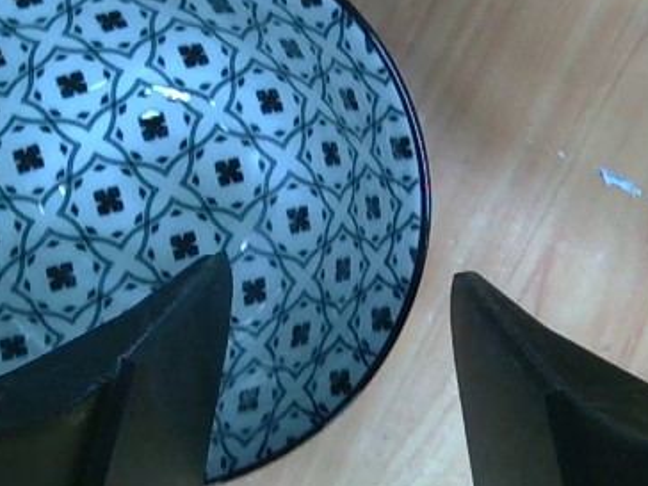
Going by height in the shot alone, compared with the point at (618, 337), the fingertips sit higher.
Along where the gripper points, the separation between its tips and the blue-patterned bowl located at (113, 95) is 1.9 inches.
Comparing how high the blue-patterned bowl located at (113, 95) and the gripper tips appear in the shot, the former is higher.
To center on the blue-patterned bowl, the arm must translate left.
